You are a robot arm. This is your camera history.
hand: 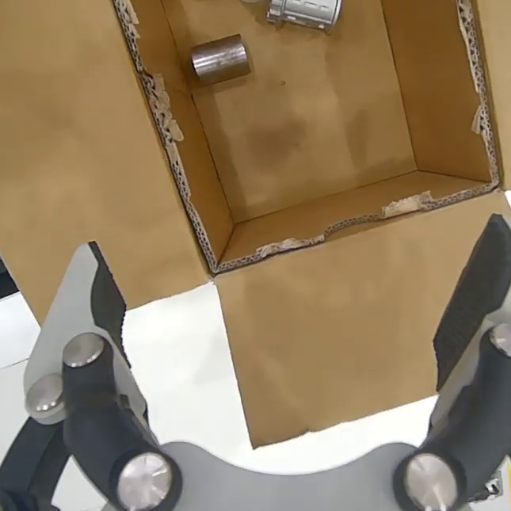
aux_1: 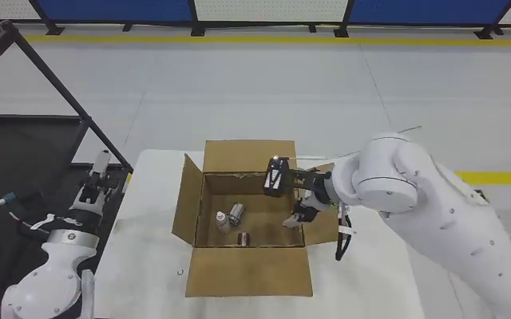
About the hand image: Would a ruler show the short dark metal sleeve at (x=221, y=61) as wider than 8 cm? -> no
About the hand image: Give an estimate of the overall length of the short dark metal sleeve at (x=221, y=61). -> 5.5 cm
